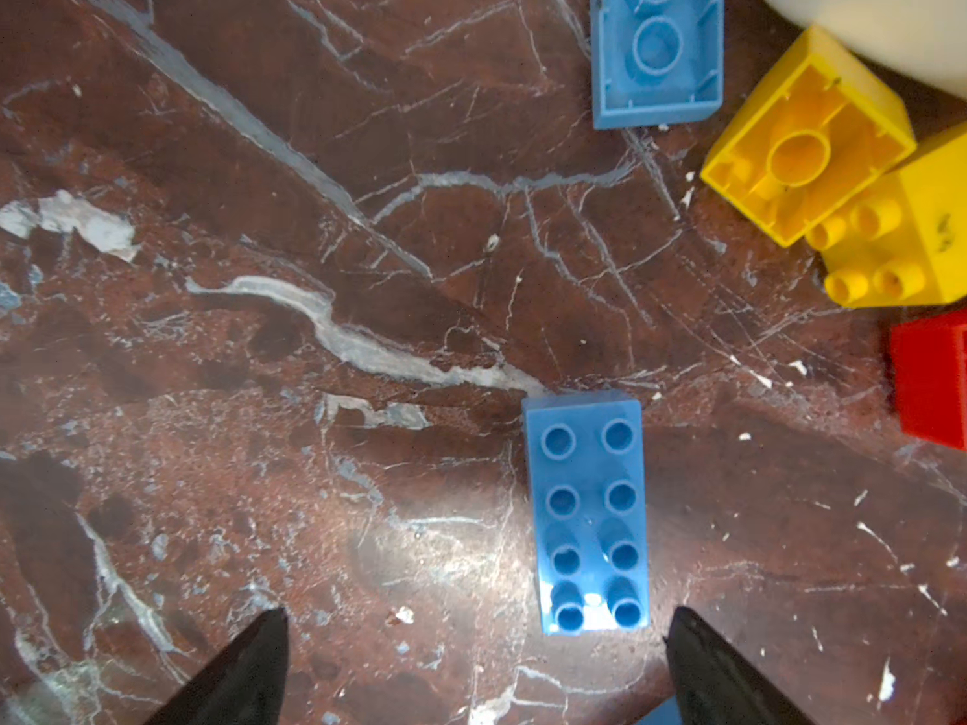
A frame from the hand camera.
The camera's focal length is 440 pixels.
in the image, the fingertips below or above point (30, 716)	Above
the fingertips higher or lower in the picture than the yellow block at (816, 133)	Lower
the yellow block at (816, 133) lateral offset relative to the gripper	Right: 8.2cm
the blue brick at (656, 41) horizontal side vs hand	Right
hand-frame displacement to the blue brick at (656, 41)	Right: 4.9cm / up: 11.3cm / forward: 8.0cm
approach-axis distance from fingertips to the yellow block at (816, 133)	5.6cm
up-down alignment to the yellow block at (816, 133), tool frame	Up: 9.2cm
